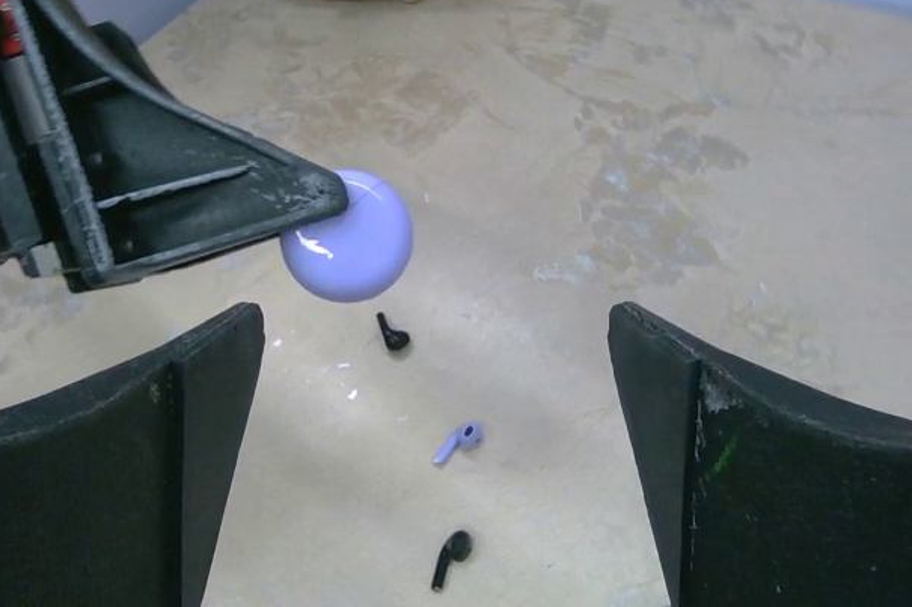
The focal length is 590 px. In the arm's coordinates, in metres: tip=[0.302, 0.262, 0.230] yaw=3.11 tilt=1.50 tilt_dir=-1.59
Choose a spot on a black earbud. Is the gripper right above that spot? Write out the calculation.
Black earbud: at (457, 547)
Going straight down, the gripper lands at: (527, 501)
Offset right in the image ≈ -0.037 m
Offset up in the image ≈ -0.023 m
Image right, in the arm's axes = (cos(yaw), sin(yaw)) = (cos(3.11), sin(3.11)) = (-1.000, 0.032)
Image up, in the arm's axes = (-sin(yaw), cos(yaw)) = (-0.032, -1.000)
Move = offset right * image right + offset up * image up = -0.037 * (-1.000, 0.032) + (-0.023) * (-0.032, -1.000) = (0.038, 0.022) m
Goal = tip + move = (0.302, 0.262) + (0.038, 0.022) = (0.340, 0.284) m
Distance to move = sqrt(0.038^2 + 0.022^2) = 0.044 m
Lined up (within 0.02 m)? 0.044 >= 0.02, so no
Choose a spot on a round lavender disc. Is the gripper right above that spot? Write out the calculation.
Round lavender disc: at (347, 256)
Going straight down, the gripper lands at: (527, 501)
Offset right in the image ≈ -0.039 m
Offset up in the image ≈ 0.047 m
Image right, in the arm's axes = (cos(yaw), sin(yaw)) = (cos(3.11), sin(3.11)) = (-1.000, 0.032)
Image up, in the arm's axes = (-sin(yaw), cos(yaw)) = (-0.032, -1.000)
Move = offset right * image right + offset up * image up = -0.039 * (-1.000, 0.032) + 0.047 * (-0.032, -1.000) = (0.037, -0.048) m
Goal = tip + move = (0.302, 0.262) + (0.037, -0.048) = (0.339, 0.214) m
Distance to move = sqrt(0.037^2 + (-0.048)^2) = 0.061 m
Lined up (within 0.02 m)? 0.061 >= 0.02, so no
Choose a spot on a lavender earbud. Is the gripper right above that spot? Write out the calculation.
Lavender earbud: at (468, 437)
Going straight down, the gripper lands at: (527, 501)
Offset right in the image ≈ -0.029 m
Offset up in the image ≈ 0.033 m
Image right, in the arm's axes = (cos(yaw), sin(yaw)) = (cos(3.11), sin(3.11)) = (-1.000, 0.032)
Image up, in the arm's axes = (-sin(yaw), cos(yaw)) = (-0.032, -1.000)
Move = offset right * image right + offset up * image up = -0.029 * (-1.000, 0.032) + 0.033 * (-0.032, -1.000) = (0.028, -0.034) m
Goal = tip + move = (0.302, 0.262) + (0.028, -0.034) = (0.330, 0.228) m
Distance to move = sqrt(0.028^2 + (-0.034)^2) = 0.044 m
Lined up (within 0.02 m)? 0.044 >= 0.02, so no
